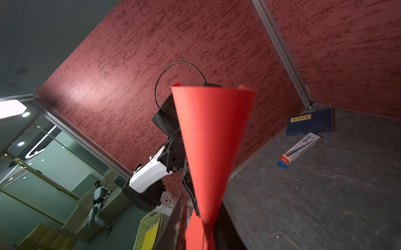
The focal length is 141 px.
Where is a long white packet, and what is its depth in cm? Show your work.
Location: (299, 150)
Endpoints: (279, 165), (316, 135)
Size in the image = sqrt((316 - 279)**2 + (165 - 135)**2) = 48 px
Actual size ~ 20.5 cm
Depth = focal length * actual size / size in the image = 141 * 20.5 / 48 = 60.2 cm
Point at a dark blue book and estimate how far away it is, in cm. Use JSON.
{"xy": [310, 122], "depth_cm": 69.1}
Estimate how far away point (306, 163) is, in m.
0.58
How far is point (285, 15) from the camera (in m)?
0.59
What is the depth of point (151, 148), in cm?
75.9
